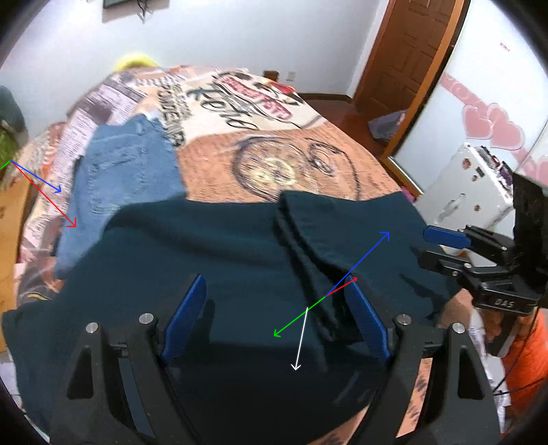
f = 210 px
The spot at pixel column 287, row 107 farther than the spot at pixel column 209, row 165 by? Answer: Close to 18.2 cm.
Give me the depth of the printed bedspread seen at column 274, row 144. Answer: Depth: 32.9 cm.
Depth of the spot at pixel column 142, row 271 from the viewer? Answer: It's about 15.0 cm away.
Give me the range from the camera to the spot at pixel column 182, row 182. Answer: I'd say 25.9 cm.
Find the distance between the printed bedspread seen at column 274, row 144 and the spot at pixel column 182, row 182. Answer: Roughly 15.9 cm.
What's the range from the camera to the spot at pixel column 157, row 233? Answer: Approximately 17.4 cm.
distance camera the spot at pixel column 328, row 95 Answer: Roughly 193.1 cm from the viewpoint.
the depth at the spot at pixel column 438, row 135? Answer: Close to 92.8 cm.
